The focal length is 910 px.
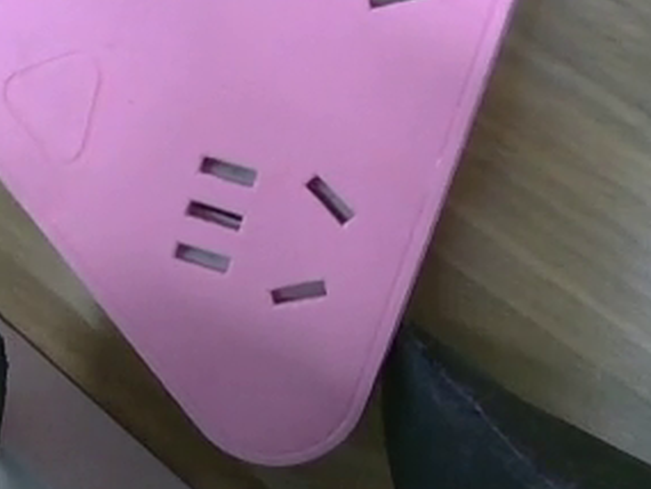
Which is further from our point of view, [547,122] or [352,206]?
[547,122]

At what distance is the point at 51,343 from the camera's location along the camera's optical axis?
17.0 cm

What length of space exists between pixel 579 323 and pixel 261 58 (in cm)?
6.9

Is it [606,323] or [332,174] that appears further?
[606,323]

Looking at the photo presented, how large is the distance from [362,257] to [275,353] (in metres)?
0.019

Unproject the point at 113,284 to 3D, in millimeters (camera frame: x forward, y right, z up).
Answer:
(127, -30, -6)

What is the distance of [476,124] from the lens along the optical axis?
14.8cm

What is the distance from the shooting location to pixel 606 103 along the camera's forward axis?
0.471 feet

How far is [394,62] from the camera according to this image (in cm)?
11.8

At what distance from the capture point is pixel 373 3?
11.7 cm

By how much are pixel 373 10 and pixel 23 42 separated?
46 millimetres

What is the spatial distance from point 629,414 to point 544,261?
0.028 m

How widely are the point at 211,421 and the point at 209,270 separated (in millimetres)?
24

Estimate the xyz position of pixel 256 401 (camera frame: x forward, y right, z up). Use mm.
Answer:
(132, -10, -23)

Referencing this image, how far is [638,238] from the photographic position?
146mm

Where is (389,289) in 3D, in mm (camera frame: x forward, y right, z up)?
(127, 8, -6)

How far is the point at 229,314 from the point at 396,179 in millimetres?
30

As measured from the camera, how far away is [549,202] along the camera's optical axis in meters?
0.148

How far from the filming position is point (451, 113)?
120mm

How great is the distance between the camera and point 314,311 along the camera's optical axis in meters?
0.128

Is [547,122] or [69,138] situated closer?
[69,138]
